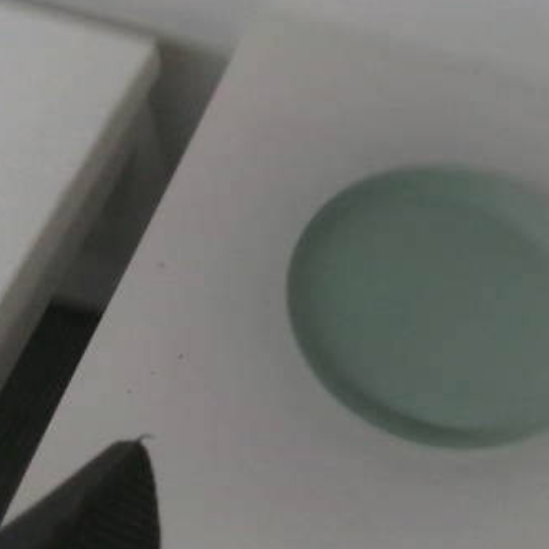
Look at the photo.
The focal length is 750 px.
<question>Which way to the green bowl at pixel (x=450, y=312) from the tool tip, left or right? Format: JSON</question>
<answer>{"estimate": "right"}</answer>
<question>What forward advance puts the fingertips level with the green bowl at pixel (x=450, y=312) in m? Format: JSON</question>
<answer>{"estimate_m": 0.311}</answer>
